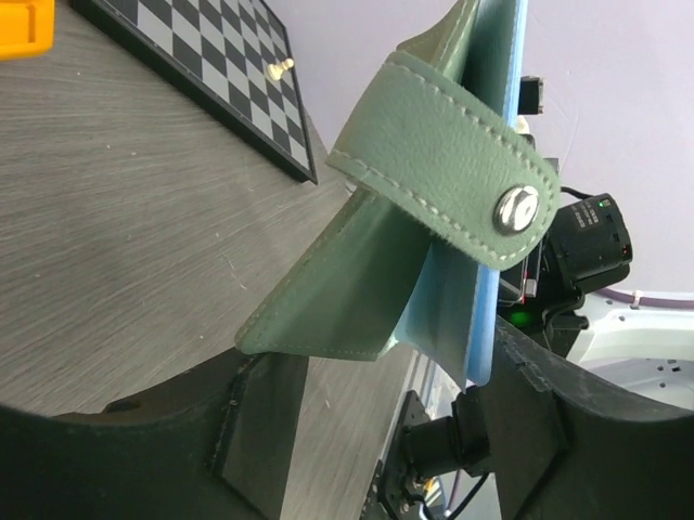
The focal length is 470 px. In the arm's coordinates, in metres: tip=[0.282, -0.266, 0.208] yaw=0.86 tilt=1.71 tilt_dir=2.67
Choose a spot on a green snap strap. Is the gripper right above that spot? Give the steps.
Green snap strap: at (428, 148)
Where the gripper would land: (9, 492)
Offset right in the picture ≈ -0.055 m, ignoring height (the point only appears right of the landing spot because of the viewpoint)
Offset up in the picture ≈ -0.034 m, ignoring height (the point only appears above the landing spot because of the viewpoint)
Picture right, in the arm's axes = (cos(yaw), sin(yaw)) = (cos(0.86), sin(0.86)) = (0.652, 0.758)
Picture up, in the arm's axes = (-sin(yaw), cos(yaw)) = (-0.758, 0.652)
Move = offset right × picture right + offset up × picture up = -0.055 × (0.652, 0.758) + (-0.034) × (-0.758, 0.652) = (-0.010, -0.064) m
New position = tip + move = (0.282, -0.266) + (-0.010, -0.064) = (0.272, -0.330) m
Length of the move = √((-0.010)² + (-0.064)²) = 0.065 m
Lined up (within 0.02 m)? 0.065 ≥ 0.02, so no
